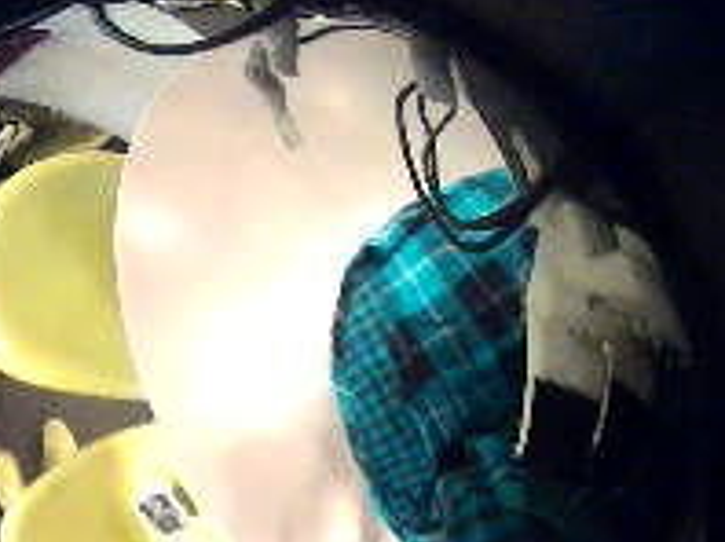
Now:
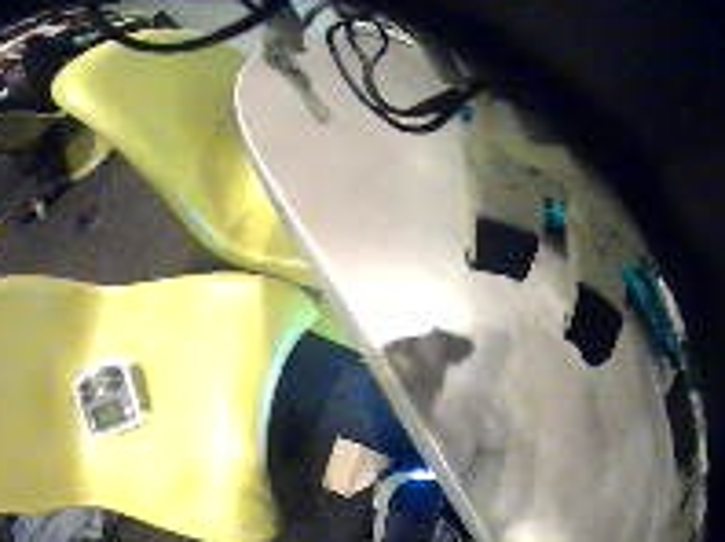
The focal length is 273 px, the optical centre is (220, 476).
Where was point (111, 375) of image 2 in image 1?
[160, 499]
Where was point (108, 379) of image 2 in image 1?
[159, 502]
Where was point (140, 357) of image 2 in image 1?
[175, 478]
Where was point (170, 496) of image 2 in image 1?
out of view
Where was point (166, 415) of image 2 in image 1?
[209, 518]
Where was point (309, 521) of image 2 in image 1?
hidden
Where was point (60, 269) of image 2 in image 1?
hidden
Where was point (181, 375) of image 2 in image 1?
[209, 489]
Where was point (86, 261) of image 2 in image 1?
hidden
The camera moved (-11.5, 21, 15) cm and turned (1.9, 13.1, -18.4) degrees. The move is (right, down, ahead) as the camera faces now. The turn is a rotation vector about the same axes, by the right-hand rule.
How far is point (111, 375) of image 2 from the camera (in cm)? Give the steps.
Match in image 1: (160, 499)
Lens distortion: too large to triangulate
Estimated depth ≈ 52.0 cm
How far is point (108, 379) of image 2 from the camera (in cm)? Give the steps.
Match in image 1: (159, 502)
Lens distortion: too large to triangulate
Estimated depth ≈ 52.1 cm
